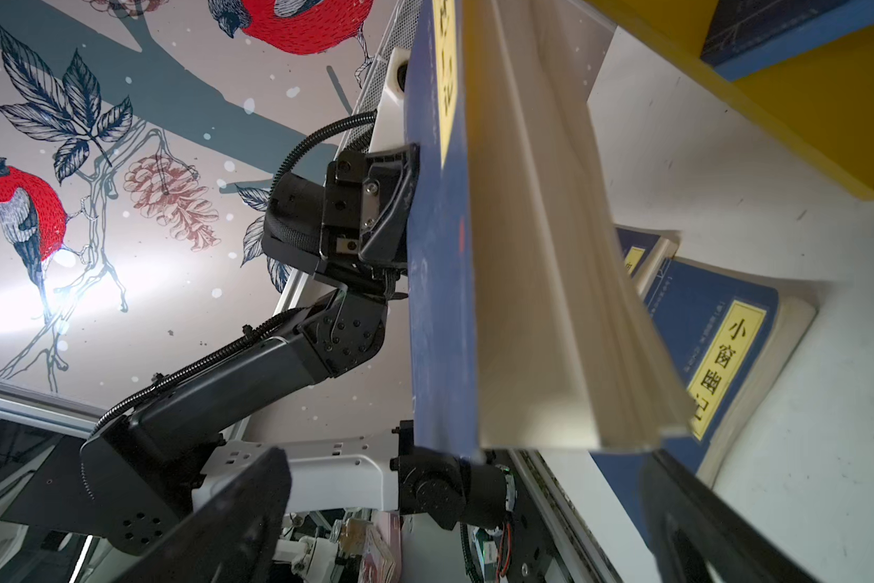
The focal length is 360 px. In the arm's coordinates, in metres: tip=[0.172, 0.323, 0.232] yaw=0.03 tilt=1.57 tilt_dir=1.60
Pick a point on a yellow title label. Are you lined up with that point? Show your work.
Yellow title label: pixel (636, 252)
Where the gripper would land if it went straight down: below the picture
Gap right in the picture ≈ 0.025 m
Gap up in the picture ≈ 0.265 m
Picture right, in the arm's axes = (cos(yaw), sin(yaw)) = (cos(0.03), sin(0.03)) = (1.000, 0.030)
Picture up, in the arm's axes = (-sin(yaw), cos(yaw)) = (-0.030, 1.000)
Move = gap right × picture right + gap up × picture up = 0.025 × (1.000, 0.030) + 0.265 × (-0.030, 1.000) = (0.017, 0.266) m
New position = tip + move = (0.172, 0.323) + (0.017, 0.266) = (0.189, 0.589) m
Distance to move = √(0.017² + 0.266²) = 0.267 m
Lined up (within 0.02 m)? 0.267 ≥ 0.02, so no
